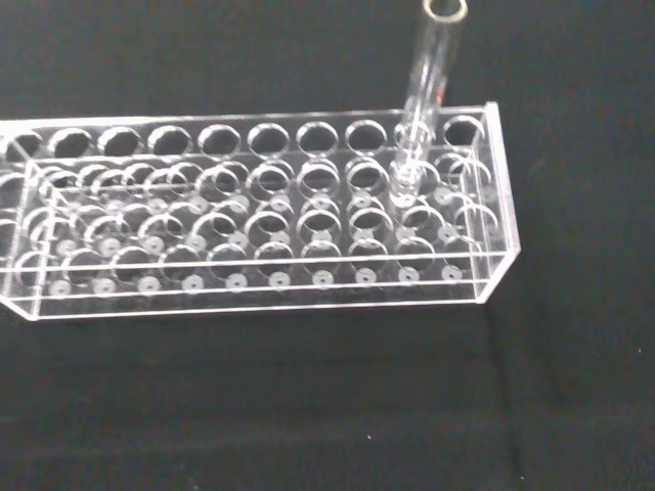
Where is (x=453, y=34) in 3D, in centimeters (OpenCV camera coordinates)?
(4.5, -7.8, 23.1)

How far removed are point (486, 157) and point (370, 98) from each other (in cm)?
12.3

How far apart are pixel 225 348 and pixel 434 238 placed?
12.4cm

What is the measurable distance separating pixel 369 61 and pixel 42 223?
0.733 feet

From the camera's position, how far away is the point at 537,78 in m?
0.403

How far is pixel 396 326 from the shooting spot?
336 millimetres

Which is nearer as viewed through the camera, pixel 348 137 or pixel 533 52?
pixel 348 137

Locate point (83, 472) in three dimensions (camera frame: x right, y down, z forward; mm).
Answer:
(-121, 111, 309)

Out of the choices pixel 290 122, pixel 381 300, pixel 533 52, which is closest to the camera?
pixel 290 122

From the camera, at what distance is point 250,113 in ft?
1.298

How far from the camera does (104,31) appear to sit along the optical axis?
0.427 metres

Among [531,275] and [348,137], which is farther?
[531,275]

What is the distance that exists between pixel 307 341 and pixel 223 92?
0.174 metres

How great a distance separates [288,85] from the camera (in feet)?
1.328

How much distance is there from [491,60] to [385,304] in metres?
0.184

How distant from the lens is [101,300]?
1.120 feet

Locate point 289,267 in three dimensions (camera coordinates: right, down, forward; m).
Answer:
(-0.022, 0.011, 0.339)

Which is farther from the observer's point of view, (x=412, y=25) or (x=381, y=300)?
(x=412, y=25)

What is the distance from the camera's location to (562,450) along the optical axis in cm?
31.0

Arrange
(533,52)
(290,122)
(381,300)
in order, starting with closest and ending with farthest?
(290,122) → (381,300) → (533,52)

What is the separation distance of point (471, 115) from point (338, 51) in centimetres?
14.5

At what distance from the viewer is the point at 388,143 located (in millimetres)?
314

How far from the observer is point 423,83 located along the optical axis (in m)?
0.257
